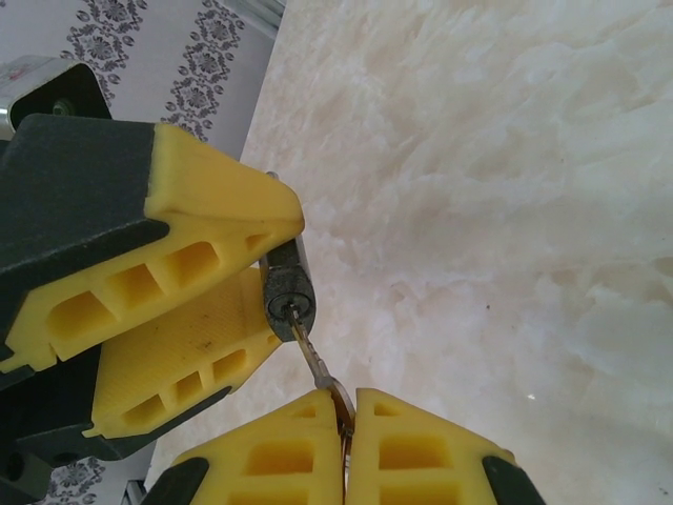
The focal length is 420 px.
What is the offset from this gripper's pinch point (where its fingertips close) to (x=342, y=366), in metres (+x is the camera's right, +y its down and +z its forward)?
(0.003, 0.035, 0.173)

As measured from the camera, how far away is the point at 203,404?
0.121 metres

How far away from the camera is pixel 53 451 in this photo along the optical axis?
10.2 centimetres

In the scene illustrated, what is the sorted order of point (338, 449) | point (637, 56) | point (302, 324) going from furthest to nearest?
point (637, 56) → point (302, 324) → point (338, 449)

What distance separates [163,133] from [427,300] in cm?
16.6

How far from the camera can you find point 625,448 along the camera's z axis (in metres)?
0.136

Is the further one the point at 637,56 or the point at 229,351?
the point at 637,56

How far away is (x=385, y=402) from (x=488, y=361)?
11.9cm

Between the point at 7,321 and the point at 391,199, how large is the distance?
0.232 m

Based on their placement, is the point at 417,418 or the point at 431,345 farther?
the point at 431,345

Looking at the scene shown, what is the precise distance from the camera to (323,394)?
87 mm

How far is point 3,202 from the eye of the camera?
3.02 inches

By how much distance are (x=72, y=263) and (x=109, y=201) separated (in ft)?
0.045

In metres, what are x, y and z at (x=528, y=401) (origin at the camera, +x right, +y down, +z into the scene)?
(0.077, 0.058, 0.166)

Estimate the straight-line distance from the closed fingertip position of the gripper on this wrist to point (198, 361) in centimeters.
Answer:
4.1

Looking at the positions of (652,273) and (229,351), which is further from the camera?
(652,273)

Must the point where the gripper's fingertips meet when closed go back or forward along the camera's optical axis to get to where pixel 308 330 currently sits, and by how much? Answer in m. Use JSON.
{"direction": "forward", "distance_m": 0.022}

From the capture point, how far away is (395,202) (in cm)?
27.2

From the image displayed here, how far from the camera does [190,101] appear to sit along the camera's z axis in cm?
61.6

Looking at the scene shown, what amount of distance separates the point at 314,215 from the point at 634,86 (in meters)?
0.236

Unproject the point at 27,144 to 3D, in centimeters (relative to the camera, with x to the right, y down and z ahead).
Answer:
(-6.8, -2.5, 9.0)

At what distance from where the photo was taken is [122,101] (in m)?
0.563

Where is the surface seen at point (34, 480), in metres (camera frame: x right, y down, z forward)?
(-0.077, 0.056, 0.104)

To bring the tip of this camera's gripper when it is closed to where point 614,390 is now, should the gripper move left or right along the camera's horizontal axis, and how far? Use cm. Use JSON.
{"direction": "right", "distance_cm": 9.7}

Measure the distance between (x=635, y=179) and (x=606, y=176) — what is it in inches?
0.43

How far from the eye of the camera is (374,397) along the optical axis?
85mm

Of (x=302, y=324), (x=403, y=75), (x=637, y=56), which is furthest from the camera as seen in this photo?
(x=403, y=75)
